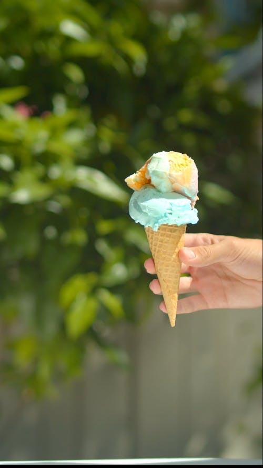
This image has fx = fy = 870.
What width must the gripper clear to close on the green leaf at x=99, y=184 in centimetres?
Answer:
4.0
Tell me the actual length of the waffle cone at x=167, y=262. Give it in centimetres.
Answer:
10.8
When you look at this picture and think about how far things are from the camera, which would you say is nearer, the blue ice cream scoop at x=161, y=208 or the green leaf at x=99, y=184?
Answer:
blue ice cream scoop
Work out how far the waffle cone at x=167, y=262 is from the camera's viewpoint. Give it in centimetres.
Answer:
93.1
